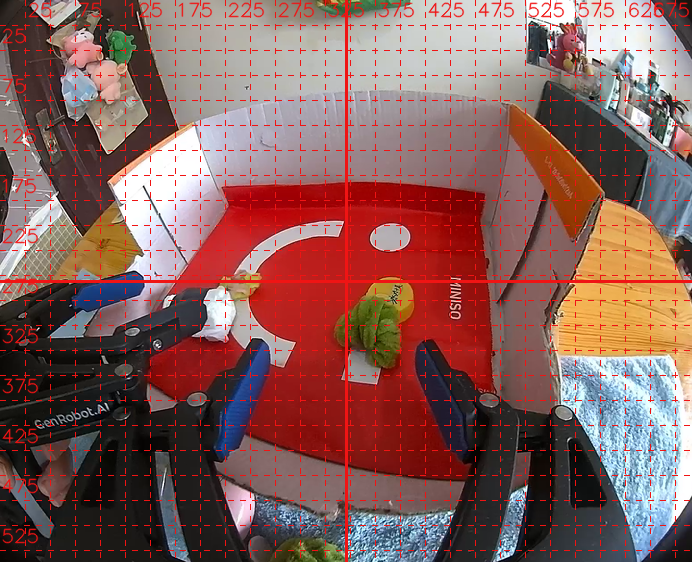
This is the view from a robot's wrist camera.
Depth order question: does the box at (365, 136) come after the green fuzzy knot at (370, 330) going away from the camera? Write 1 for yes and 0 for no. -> 1
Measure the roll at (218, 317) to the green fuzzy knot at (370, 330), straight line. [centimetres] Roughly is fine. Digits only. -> 10
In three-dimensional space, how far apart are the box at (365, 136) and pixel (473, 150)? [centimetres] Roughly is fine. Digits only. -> 9
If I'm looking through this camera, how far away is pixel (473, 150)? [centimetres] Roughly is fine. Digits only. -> 18
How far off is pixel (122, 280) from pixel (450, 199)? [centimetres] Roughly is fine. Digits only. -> 26
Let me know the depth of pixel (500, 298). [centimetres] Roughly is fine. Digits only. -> 17
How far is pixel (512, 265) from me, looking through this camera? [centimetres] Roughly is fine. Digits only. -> 15
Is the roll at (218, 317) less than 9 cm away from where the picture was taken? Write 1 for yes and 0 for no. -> 0
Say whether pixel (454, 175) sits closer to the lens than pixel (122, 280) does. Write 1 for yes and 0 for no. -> 0
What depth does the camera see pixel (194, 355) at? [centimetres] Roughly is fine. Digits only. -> 17
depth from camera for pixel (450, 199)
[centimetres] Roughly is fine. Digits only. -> 21
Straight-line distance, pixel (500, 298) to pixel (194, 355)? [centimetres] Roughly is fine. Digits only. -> 21
